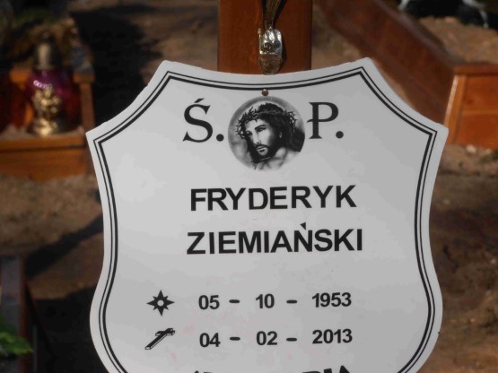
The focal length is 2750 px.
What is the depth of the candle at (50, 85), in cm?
710.0
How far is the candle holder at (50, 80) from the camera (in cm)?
710.0
